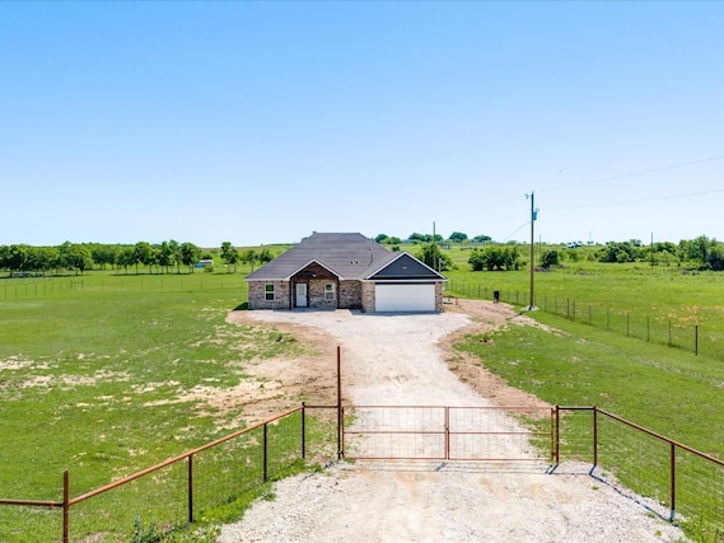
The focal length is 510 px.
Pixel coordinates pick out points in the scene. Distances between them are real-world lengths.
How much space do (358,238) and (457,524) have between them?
3815 cm

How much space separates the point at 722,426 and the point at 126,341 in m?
25.4

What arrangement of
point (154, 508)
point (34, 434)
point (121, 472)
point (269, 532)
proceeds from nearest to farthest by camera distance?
point (269, 532) → point (154, 508) → point (121, 472) → point (34, 434)

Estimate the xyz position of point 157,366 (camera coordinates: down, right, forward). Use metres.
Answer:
(3.97, -8.52, 20.94)

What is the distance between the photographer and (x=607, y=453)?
11760mm

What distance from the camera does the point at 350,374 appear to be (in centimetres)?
1957

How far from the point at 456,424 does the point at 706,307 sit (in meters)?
34.4

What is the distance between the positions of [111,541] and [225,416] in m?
6.51

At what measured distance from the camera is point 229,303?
4344 centimetres

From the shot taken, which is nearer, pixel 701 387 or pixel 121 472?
pixel 121 472

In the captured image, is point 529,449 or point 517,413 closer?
point 529,449

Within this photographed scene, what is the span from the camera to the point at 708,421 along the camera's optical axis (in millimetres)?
14387

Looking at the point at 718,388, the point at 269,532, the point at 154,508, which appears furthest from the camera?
the point at 718,388

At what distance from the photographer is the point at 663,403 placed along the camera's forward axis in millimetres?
15973

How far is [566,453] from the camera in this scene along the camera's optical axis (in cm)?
1167

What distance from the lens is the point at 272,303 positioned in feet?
127

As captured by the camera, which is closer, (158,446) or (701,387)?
(158,446)

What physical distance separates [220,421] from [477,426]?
7165 mm

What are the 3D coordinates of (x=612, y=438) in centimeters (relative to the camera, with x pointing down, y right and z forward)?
(414, 621, 1286)

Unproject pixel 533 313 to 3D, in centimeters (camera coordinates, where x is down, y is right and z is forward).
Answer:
(290, 1179, 3549)

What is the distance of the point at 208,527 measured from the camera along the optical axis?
816 cm

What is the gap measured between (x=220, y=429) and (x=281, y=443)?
2.25 meters

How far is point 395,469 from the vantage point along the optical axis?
34.6 feet
